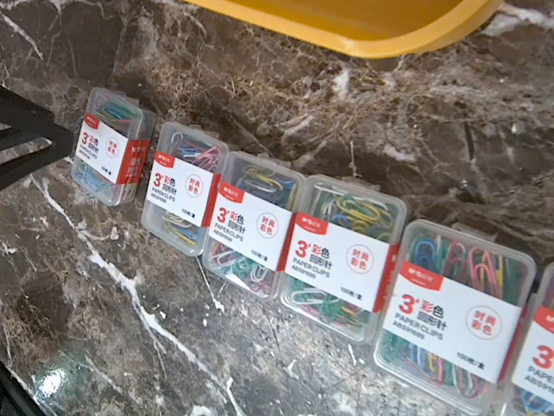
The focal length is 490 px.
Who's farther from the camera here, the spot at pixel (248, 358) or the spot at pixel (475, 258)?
spot at pixel (248, 358)
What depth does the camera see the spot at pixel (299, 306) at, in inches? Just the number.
10
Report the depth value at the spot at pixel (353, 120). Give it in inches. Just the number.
11
